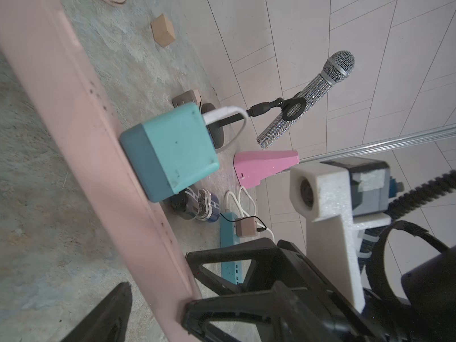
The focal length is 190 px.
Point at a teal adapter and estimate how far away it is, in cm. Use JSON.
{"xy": [172, 154], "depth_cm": 9.6}
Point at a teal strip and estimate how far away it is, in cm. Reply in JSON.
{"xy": [227, 232], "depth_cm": 42.3}
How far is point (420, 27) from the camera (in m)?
0.49
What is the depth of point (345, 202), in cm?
12.3
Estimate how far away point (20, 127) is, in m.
0.14
